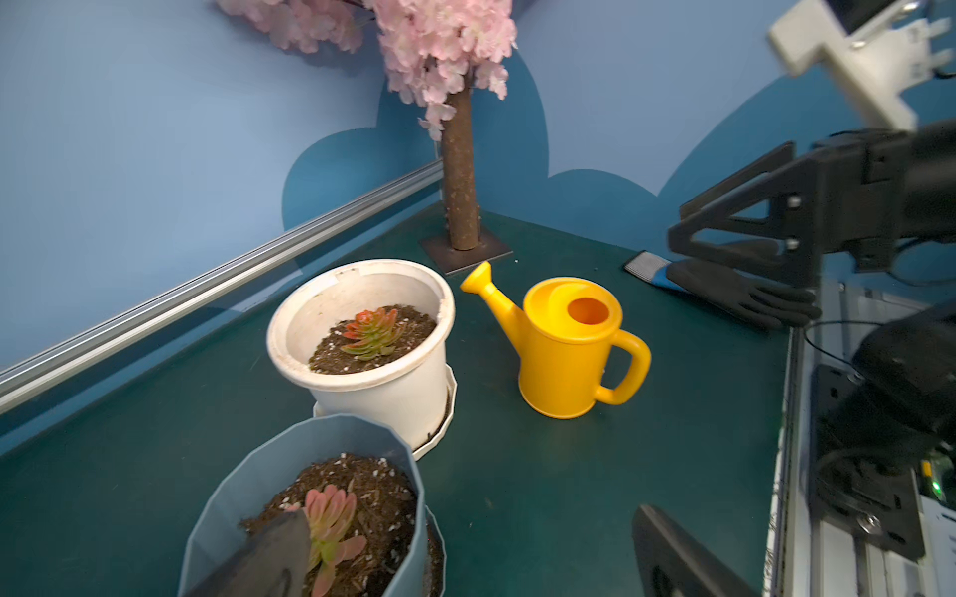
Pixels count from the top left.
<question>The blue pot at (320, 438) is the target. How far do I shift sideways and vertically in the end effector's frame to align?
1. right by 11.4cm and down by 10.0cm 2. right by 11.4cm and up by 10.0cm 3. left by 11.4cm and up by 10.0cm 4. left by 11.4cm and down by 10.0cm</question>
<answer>4. left by 11.4cm and down by 10.0cm</answer>
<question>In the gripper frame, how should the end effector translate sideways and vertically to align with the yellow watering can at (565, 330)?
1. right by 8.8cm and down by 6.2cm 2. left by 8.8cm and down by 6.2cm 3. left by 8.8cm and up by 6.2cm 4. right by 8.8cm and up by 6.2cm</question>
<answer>1. right by 8.8cm and down by 6.2cm</answer>
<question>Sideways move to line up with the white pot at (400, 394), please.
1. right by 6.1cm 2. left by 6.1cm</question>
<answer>2. left by 6.1cm</answer>
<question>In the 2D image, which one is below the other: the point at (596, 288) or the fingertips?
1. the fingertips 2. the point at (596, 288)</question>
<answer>1. the fingertips</answer>
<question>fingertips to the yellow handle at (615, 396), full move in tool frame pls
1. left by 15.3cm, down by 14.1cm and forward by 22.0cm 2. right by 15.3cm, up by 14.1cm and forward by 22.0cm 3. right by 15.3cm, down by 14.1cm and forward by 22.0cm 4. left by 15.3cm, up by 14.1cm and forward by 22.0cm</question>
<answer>3. right by 15.3cm, down by 14.1cm and forward by 22.0cm</answer>
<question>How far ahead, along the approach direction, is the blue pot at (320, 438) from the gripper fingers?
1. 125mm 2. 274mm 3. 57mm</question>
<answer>1. 125mm</answer>
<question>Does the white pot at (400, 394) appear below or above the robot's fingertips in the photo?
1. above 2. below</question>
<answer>1. above</answer>
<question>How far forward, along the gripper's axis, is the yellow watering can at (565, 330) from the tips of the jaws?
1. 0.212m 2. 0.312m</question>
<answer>1. 0.212m</answer>
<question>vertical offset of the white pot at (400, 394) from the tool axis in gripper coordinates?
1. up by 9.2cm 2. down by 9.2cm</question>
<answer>2. down by 9.2cm</answer>
